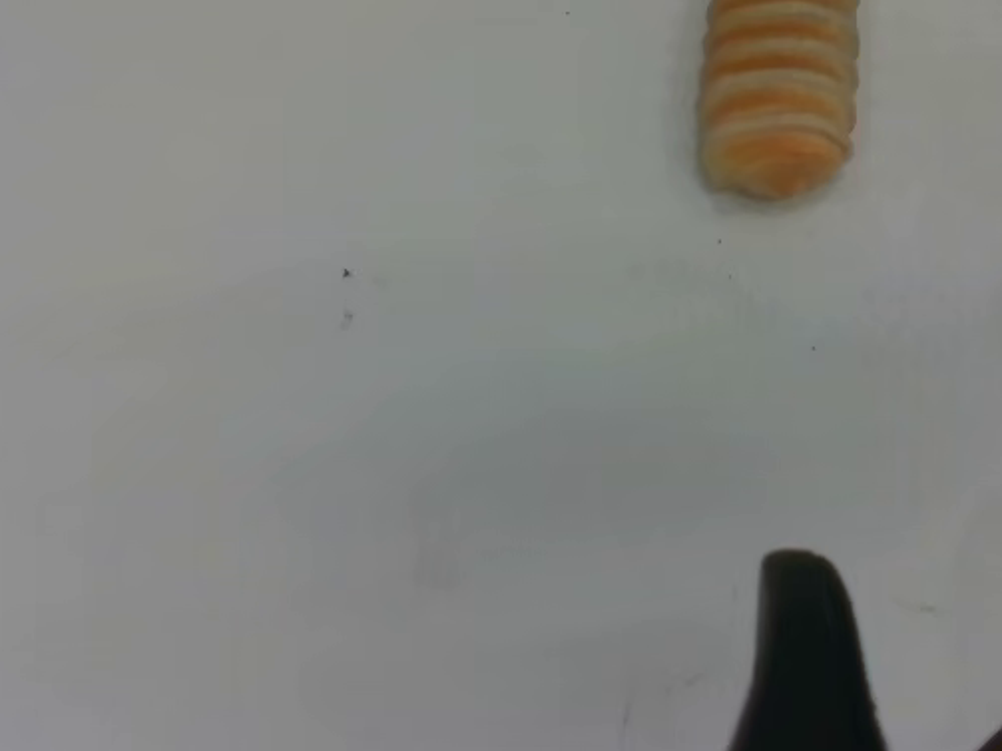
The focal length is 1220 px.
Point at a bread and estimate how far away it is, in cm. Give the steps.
Location: (777, 48)
Edge pixels: (703, 46), (857, 55)
Size in the image = √((857 - 703)² + (55 - 46)²) = 154 px
True size ≈ 6.5 cm
Distance from the camera = focal length × true size / size in the image = 1220 × 6.5 / 154 = 51.5 cm
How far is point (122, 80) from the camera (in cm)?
55.7
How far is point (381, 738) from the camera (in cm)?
42.0
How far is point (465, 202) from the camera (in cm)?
52.3
